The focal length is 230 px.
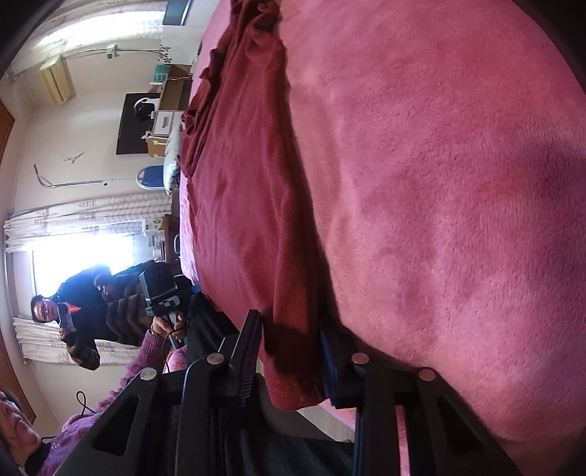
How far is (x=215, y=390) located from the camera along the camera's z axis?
0.061m

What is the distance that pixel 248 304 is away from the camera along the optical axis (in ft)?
0.590

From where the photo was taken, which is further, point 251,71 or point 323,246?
point 251,71

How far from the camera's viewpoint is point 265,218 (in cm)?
14.3

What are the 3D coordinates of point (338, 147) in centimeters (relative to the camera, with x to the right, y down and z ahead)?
(2.2, -4.6, 8.7)

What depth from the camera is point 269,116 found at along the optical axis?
0.122m

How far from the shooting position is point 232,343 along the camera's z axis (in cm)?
9.0

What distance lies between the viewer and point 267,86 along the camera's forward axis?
11.2 cm

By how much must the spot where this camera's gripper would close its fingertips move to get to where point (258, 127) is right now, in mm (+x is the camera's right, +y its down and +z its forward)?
(-22, -126, 12)

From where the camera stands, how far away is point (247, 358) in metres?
0.079

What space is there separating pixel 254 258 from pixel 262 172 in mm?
59

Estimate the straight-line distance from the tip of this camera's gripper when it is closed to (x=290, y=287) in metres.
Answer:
0.032

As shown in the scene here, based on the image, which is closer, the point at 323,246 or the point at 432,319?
the point at 432,319

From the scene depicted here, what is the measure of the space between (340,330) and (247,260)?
90mm

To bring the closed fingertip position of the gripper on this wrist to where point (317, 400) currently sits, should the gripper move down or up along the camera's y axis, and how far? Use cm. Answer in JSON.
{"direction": "down", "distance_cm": 4.3}

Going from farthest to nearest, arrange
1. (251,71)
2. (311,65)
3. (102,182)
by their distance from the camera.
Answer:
(102,182) > (251,71) > (311,65)

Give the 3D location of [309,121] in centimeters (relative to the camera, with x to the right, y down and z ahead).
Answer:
(1.1, -6.7, 10.0)

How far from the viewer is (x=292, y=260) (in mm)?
105

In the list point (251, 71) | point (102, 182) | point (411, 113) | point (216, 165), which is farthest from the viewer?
point (102, 182)

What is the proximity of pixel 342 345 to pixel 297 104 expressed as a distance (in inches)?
4.91

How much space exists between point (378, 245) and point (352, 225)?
1.5 cm

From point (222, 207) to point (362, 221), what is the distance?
0.155 m

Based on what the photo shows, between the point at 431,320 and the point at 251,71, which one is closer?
the point at 431,320

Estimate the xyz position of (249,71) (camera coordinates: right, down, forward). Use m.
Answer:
(-0.035, -0.167, 0.154)

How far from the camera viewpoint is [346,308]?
97mm

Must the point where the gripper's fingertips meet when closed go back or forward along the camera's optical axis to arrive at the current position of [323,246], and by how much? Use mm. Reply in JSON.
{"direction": "back", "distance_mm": 25}

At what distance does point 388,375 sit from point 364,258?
4.6 centimetres
